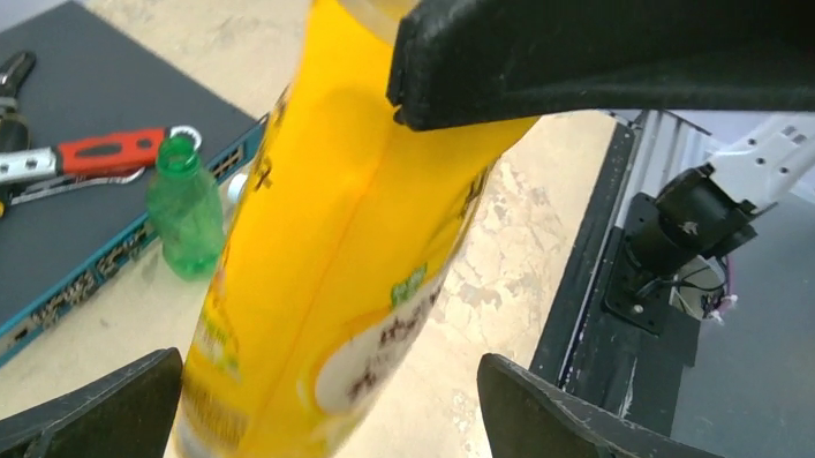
Cutting a taut straight cable from the camera to each object, which object, the small green plastic bottle near [186, 210] or the orange-yellow plastic bottle near [362, 193], gets the shorter cable? Answer: the orange-yellow plastic bottle
Of the orange-yellow plastic bottle near [362, 193] and the small green plastic bottle near [186, 210], how many sit further left in the photo than the small green plastic bottle near [186, 210]: one or none? Answer: none
Which way, left or right, should the view swing so the shot moves off the orange-yellow plastic bottle near [362, 193] and onto the small green plastic bottle near [186, 210]? Answer: left
